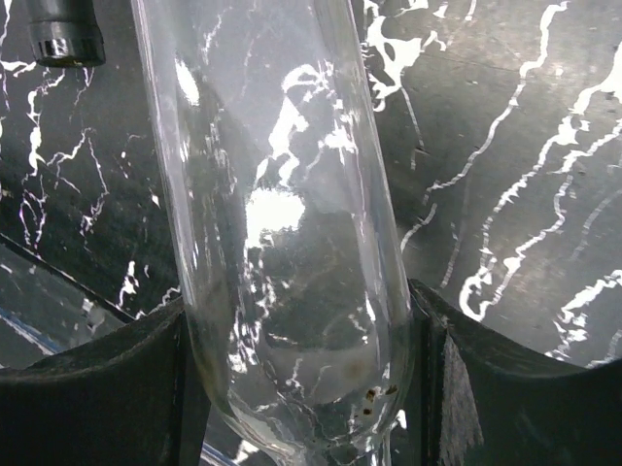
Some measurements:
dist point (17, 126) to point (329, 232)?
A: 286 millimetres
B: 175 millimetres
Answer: A
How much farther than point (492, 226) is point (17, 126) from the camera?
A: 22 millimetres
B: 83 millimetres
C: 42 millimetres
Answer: B
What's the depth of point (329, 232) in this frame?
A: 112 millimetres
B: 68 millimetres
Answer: A
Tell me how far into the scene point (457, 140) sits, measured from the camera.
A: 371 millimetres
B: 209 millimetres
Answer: B
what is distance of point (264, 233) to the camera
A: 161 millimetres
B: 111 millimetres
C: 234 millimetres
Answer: B
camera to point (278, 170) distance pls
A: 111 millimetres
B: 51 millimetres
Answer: A
